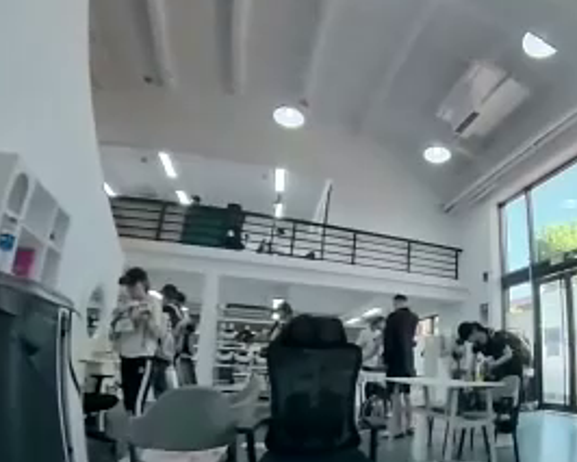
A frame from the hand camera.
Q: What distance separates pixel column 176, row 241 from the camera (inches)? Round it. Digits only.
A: 239
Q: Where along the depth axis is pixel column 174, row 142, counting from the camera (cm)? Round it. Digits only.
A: 655
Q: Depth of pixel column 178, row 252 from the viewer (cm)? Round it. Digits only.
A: 594
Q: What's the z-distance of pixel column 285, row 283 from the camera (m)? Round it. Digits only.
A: 6.04
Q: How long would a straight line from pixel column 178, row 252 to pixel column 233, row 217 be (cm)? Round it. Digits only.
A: 112
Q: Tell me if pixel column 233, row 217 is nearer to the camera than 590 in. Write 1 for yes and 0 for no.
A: 1
